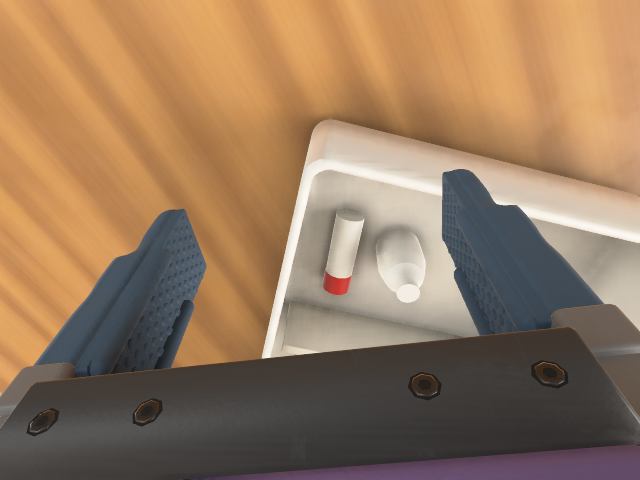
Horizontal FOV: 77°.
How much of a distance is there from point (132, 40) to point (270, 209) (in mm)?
152

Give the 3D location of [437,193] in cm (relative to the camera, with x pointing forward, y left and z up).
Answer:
(21.6, -6.3, 2.5)

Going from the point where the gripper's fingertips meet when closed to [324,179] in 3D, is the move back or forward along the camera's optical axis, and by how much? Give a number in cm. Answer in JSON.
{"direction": "forward", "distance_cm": 15.2}

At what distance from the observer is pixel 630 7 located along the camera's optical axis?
24.9 cm

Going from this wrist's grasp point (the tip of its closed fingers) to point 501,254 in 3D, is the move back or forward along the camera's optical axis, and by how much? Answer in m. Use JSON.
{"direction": "back", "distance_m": 0.056}

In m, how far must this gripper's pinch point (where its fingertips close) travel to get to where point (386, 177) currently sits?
0.074

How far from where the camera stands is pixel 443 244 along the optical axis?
1.080 feet

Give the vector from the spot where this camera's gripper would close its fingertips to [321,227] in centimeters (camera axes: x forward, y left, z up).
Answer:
(17.3, -0.3, 0.3)

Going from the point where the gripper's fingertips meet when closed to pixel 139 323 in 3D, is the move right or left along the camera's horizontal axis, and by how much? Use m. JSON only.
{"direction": "left", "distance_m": 0.048}

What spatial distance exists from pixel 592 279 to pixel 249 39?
328 mm

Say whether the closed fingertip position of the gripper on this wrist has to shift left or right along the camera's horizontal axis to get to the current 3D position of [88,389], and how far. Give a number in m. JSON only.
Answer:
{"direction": "left", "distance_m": 0.038}

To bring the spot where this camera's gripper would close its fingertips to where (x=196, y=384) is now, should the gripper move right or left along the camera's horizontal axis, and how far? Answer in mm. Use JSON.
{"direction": "left", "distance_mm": 19}

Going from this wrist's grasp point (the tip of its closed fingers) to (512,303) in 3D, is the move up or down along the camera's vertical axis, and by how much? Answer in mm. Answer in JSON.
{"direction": "down", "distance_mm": 20}

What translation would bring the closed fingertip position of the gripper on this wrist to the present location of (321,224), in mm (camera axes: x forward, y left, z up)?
(172, -3, 6)

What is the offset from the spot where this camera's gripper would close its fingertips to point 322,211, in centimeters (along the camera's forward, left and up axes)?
(16.6, -0.4, 1.6)

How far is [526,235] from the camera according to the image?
0.102 metres

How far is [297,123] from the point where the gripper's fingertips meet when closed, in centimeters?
16.2

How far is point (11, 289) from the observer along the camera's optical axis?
38.6 centimetres

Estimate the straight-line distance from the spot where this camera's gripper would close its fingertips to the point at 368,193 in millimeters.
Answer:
164

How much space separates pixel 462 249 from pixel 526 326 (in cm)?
4.9
